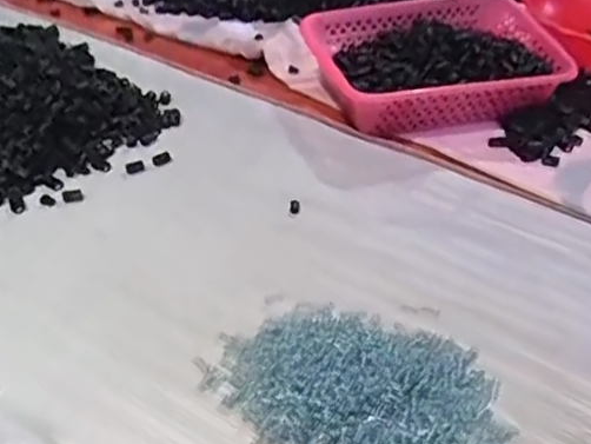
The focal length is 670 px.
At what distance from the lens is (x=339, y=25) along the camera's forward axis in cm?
87.1

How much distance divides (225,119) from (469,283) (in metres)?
0.369

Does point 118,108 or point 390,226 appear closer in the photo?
point 390,226

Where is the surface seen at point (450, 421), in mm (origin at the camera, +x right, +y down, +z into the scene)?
(116, 149, 492)

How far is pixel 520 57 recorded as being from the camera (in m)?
0.832

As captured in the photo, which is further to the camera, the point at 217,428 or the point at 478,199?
the point at 478,199

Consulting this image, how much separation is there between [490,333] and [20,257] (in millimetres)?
433

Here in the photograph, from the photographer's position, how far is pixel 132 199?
0.706m

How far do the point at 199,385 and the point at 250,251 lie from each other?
16.2cm

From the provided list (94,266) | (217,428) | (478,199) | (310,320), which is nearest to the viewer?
(217,428)

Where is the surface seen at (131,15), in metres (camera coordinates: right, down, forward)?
(-0.238, -0.300, 1.010)

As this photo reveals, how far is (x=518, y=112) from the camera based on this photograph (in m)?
0.824

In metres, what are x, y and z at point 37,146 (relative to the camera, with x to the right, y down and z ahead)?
(-0.273, -0.079, 0.732)

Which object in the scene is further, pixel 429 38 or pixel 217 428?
pixel 429 38

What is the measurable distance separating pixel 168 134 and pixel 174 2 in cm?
35.8

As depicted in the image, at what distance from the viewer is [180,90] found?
862 mm

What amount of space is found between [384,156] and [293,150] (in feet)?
0.346

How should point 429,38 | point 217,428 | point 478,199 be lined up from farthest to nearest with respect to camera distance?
point 429,38
point 478,199
point 217,428

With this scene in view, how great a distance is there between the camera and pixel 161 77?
887 millimetres

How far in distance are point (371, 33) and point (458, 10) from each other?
136 mm

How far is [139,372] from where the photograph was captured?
0.535 metres

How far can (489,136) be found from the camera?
0.815 metres

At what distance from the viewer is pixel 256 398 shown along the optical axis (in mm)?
506
